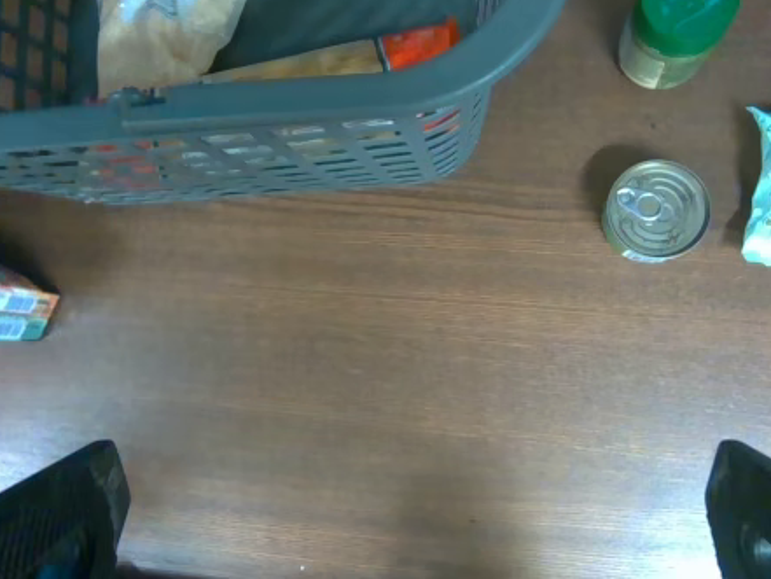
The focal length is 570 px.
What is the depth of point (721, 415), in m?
0.434
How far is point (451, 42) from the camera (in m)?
0.453
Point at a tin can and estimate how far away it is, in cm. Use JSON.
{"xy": [658, 209], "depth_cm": 42.9}
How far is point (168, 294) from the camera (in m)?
0.505
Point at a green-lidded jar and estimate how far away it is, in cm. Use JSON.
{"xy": [680, 18], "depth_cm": 39.0}
